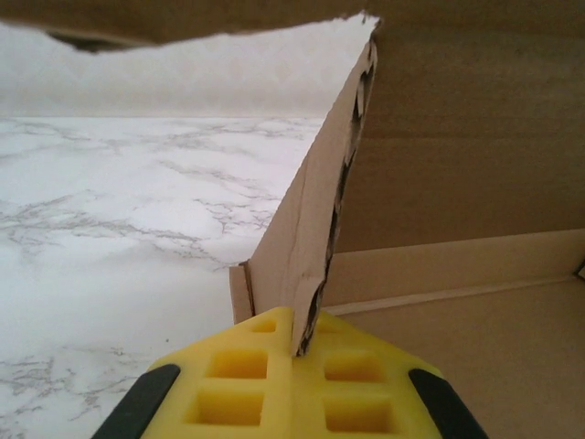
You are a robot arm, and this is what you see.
Operator: Tell me how far into the scene the point at (100,252) sits, measured from the camera. Round it.
Robot: 10 in
Operator: Tell me how far into the scene the point at (355,339) sits, measured from the camera. Round it.
Robot: 3 in
Operator: Tell me how far into the scene the point at (363,20) sits, measured from the camera. Round it.
Robot: 18 in
Operator: Tell me how far into the scene the point at (50,355) sits, measured from the camera. Round it.
Robot: 8 in
